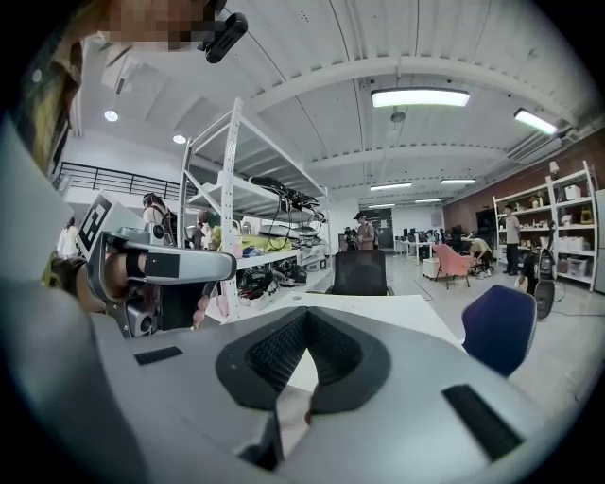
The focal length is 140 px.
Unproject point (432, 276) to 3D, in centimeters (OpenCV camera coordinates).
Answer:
(281.6, 87.4, 254.2)

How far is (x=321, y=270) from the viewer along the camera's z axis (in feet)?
7.089

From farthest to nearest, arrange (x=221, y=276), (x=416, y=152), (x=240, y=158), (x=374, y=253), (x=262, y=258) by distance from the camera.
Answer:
1. (x=416, y=152)
2. (x=374, y=253)
3. (x=240, y=158)
4. (x=262, y=258)
5. (x=221, y=276)

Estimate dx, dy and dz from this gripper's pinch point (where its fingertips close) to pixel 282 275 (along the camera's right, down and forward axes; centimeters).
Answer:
(-25.4, 34.3, 134.5)

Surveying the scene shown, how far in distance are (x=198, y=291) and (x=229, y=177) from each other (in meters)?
0.668

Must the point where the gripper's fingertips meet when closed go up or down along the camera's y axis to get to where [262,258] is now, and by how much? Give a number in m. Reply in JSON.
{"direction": "down", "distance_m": 0.070}

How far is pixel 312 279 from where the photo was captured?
1737 mm

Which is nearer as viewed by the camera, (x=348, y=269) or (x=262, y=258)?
(x=262, y=258)

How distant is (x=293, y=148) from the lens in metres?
2.441

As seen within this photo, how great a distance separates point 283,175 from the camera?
153.9 cm

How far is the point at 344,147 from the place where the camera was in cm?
258.2

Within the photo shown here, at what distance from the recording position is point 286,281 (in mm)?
1392

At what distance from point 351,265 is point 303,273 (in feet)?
1.752

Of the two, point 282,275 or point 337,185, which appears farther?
point 337,185

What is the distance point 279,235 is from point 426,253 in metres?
5.506

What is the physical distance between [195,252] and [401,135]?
326.4 centimetres

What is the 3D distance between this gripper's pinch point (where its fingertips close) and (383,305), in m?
0.719

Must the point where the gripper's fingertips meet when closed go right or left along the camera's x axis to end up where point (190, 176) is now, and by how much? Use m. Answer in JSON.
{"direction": "left", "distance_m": 0.805}

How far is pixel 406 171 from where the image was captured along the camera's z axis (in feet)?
11.188

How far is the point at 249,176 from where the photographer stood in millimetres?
1481

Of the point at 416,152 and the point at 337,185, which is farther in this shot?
the point at 337,185

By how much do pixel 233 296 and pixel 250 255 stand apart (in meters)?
0.270

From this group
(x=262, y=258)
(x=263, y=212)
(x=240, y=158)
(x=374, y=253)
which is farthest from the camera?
(x=263, y=212)

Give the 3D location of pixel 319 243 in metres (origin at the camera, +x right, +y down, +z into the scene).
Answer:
(0.165, 0.079, 1.965)

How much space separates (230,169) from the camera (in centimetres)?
62.5

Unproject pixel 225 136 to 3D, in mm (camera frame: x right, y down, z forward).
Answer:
(-563, -698, 784)

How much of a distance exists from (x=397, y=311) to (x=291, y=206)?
1.011m
